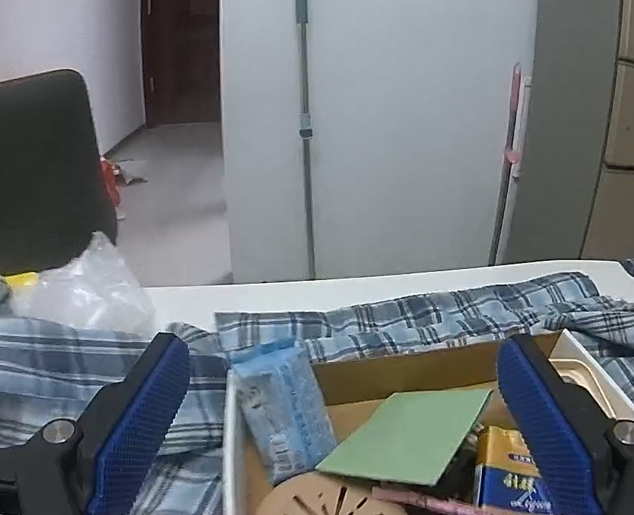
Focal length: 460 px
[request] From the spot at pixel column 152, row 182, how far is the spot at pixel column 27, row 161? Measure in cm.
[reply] 206.2 cm.
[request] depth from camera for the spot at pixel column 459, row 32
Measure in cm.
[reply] 115.4 cm.
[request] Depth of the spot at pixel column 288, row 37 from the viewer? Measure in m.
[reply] 1.166 m.
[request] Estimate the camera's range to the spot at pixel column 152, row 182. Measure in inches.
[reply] 108.8 in.
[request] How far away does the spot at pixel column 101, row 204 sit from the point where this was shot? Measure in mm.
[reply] 985 mm.
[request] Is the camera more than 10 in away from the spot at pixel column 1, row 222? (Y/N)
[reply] Y.
